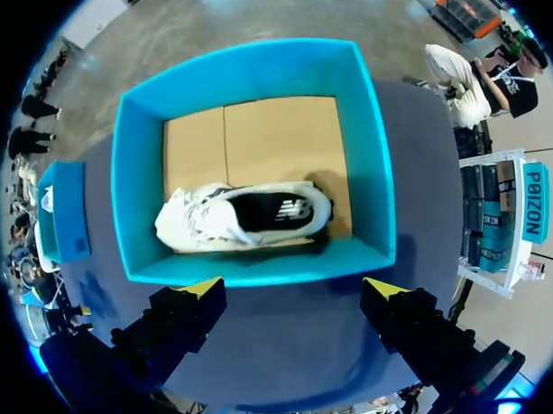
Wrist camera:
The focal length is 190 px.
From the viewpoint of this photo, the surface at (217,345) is 0.36 m away.
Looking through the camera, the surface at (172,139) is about 0.33 m away.
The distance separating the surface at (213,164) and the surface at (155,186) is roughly 0.13 m.
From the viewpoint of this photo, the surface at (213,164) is 0.33 m away.
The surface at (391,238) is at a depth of 0.18 m.
